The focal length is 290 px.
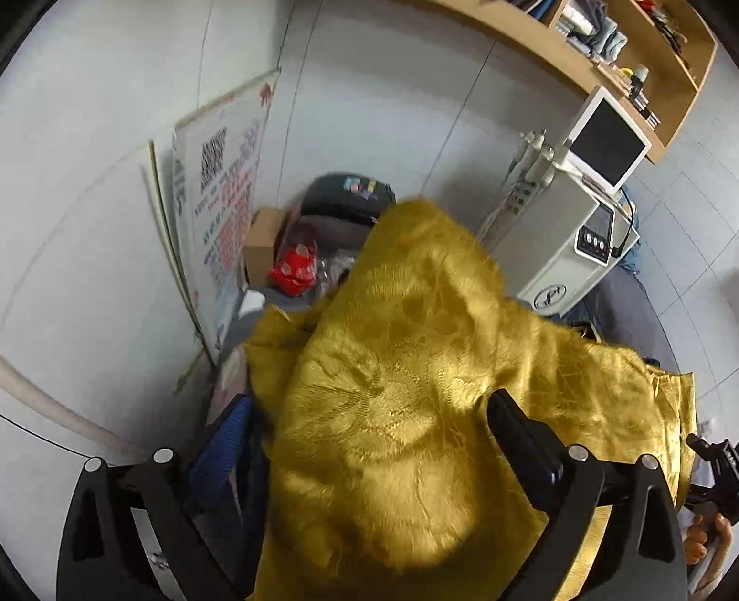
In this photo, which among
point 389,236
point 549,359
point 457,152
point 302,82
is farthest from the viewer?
point 457,152

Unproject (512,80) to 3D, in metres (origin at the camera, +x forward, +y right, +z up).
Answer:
(0.787, 0.546, 0.856)

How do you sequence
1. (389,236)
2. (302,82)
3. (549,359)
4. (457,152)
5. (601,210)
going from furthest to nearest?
1. (457,152)
2. (302,82)
3. (601,210)
4. (549,359)
5. (389,236)

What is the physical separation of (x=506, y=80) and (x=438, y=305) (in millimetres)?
1210

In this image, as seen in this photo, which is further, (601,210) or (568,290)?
(568,290)

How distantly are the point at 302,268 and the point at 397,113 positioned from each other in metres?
0.716

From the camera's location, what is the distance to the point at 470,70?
79.3 centimetres

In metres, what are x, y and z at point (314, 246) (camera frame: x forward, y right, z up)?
(1.107, -0.211, 0.208)

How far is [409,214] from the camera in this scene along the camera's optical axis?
121 mm

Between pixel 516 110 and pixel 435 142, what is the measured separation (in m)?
0.386

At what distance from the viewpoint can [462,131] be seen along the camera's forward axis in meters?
1.022

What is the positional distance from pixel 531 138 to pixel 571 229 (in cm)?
35.9

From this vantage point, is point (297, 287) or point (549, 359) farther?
point (297, 287)

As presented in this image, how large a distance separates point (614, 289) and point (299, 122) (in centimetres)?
154.4

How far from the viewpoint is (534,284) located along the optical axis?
87.1 cm

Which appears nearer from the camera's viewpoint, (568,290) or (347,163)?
(568,290)

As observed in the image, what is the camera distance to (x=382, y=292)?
9.7 cm

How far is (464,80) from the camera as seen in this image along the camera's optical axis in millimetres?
832

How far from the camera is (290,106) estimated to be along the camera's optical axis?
3.060ft

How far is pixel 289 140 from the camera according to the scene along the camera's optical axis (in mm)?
1054

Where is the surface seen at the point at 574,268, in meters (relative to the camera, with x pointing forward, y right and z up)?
(0.806, 0.689, 0.113)

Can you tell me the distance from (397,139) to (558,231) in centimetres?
73.0

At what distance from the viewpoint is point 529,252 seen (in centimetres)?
85.3
